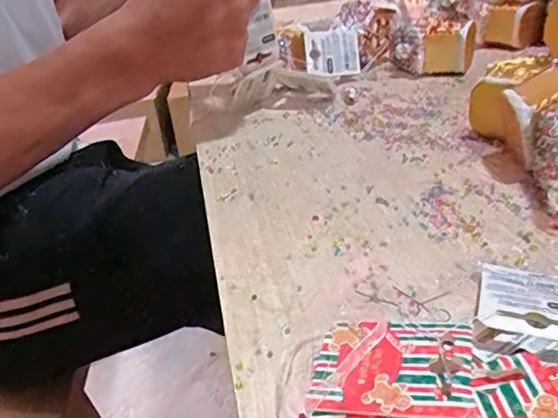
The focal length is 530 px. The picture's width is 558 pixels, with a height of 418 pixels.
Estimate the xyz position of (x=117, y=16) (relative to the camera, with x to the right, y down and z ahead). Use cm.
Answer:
(-11.8, -14.0, 38.9)

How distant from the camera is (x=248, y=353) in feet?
0.757

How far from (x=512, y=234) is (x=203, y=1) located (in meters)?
0.279

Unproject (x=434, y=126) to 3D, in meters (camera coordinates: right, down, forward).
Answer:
(0.127, -0.067, 0.434)

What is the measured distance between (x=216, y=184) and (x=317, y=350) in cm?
18.5

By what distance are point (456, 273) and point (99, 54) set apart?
29.0 cm

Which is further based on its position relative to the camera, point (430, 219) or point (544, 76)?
point (544, 76)

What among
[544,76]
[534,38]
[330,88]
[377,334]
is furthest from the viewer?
[534,38]

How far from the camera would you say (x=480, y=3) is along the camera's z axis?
0.643 m

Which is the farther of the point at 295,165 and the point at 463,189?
the point at 295,165

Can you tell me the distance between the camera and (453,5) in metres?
0.699

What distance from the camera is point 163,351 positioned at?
115.1 centimetres

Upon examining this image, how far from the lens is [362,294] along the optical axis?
255 millimetres

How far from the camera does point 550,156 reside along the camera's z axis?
29.4 centimetres

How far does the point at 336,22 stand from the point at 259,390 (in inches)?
18.42

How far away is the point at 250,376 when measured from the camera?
22.0 cm

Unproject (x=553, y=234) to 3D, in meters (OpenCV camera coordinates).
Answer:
(0.147, 0.014, 0.284)

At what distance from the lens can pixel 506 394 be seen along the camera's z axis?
186 mm

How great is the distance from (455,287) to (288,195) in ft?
0.438

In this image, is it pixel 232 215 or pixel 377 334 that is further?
pixel 232 215

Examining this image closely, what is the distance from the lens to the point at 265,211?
0.338m

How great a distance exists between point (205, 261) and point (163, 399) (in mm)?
660

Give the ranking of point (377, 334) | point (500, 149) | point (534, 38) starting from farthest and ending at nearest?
point (534, 38) > point (500, 149) > point (377, 334)
